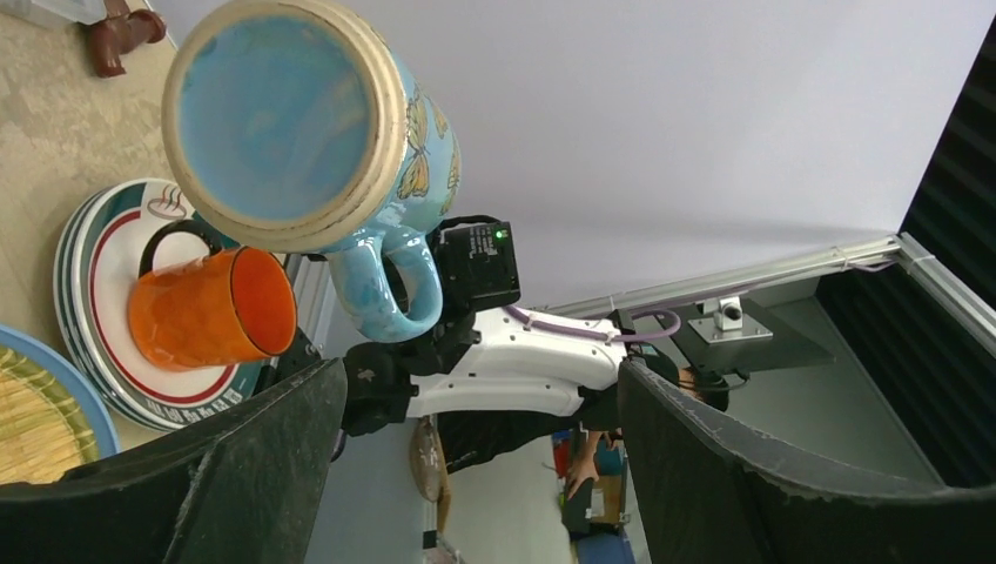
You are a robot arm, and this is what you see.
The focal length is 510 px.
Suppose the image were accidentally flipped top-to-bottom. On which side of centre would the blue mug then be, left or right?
left
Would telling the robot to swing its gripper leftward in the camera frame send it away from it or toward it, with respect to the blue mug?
toward it
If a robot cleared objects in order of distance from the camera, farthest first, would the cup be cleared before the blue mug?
yes
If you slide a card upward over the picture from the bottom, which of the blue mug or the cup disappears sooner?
the cup
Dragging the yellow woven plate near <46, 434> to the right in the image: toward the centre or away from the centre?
toward the centre
